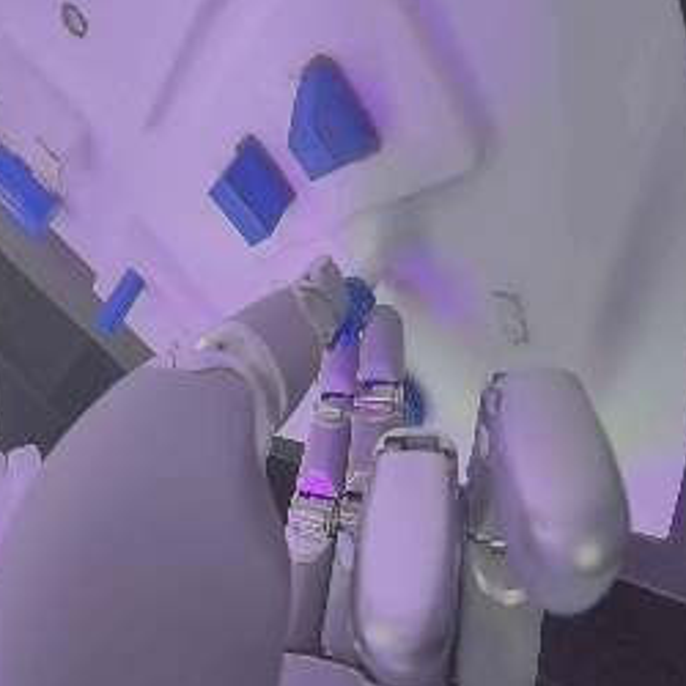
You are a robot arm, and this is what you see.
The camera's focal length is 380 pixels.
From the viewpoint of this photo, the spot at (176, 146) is 141 millimeters away.
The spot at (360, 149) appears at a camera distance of 97 millimeters.
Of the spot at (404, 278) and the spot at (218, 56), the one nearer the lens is the spot at (218, 56).
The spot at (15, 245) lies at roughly 471 millimeters from the camera.
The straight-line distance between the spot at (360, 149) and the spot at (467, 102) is 28 millimeters.
